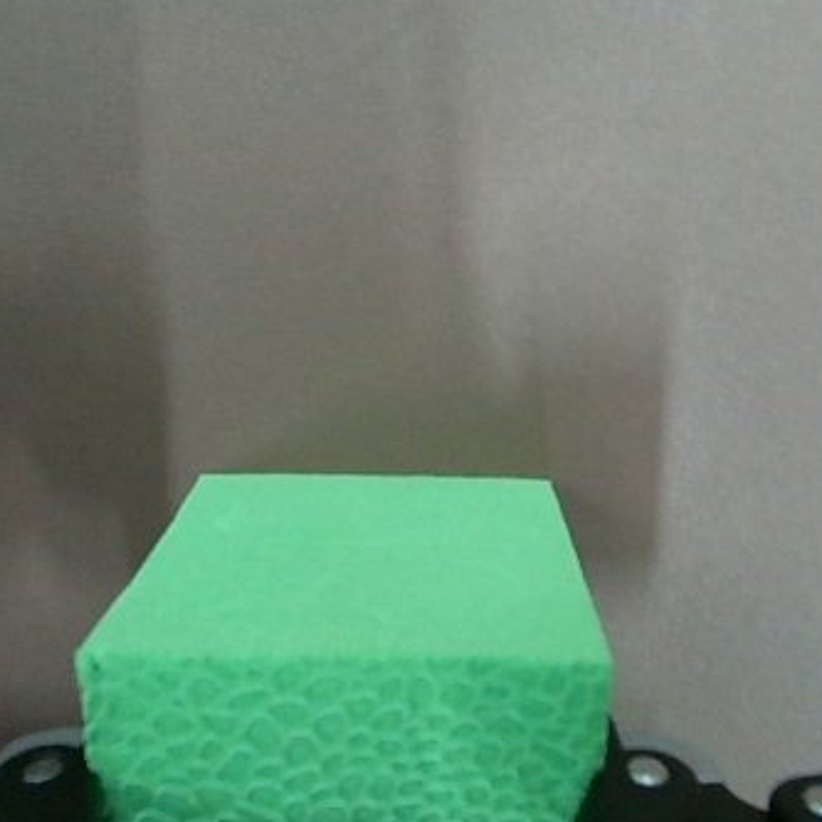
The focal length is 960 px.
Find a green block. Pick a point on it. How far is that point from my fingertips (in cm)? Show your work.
Where the fingertips would meet: pixel (369, 717), depth: about 16.4 cm
Green block: pixel (349, 680), depth: about 11.0 cm
Forward = object depth - fingertip depth = 11.0 - 16.4 = -5.4 cm
Right of the fingertips: about 0.1 cm
Down from the fingertips: about -2.5 cm
Distance = sqrt(forward^2 + right^2 + down^2) = sqrt((-5.4)^2 + 0.1^2 + (-2.5)^2) = 6.0 cm
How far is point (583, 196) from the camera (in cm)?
15.3
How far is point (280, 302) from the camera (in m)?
0.157
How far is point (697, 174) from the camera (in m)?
0.152
